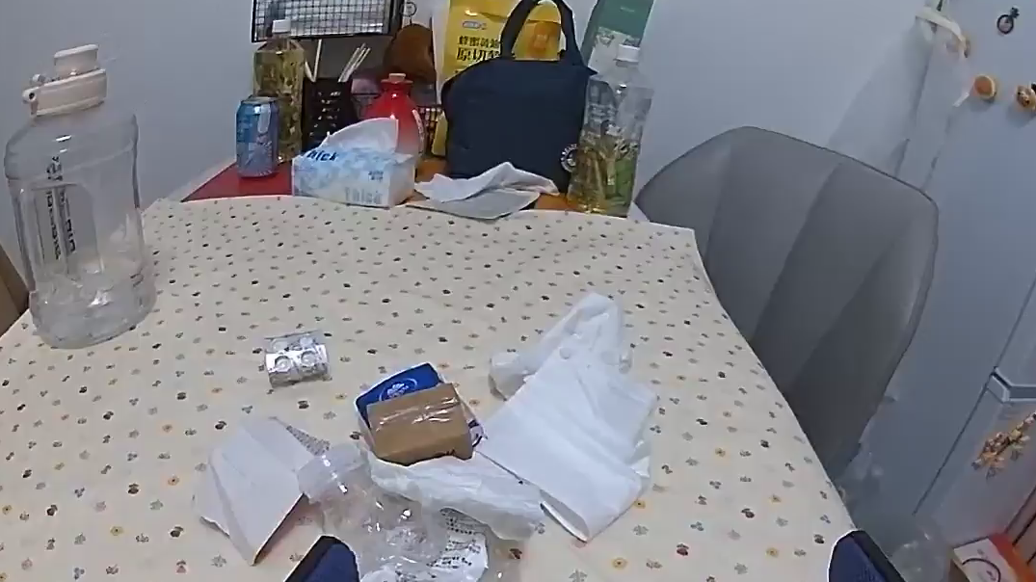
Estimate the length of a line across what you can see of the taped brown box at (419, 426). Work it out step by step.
Actual span: about 4.8 cm
Endpoints: (368, 434), (467, 419)
Span in pixels = sqrt((467 - 368)^2 + (434 - 419)^2) = 100 px
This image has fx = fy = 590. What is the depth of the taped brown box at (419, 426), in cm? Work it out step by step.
Depth = focal length * actual span / span in pixels = 590 * 4.8 / 100 = 28.3 cm
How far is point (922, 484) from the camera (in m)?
1.173
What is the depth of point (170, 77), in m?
0.860
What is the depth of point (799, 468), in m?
0.382
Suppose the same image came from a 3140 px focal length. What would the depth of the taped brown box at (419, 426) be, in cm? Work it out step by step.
Depth = focal length * actual span / span in pixels = 3140 * 4.8 / 100 = 150.7 cm
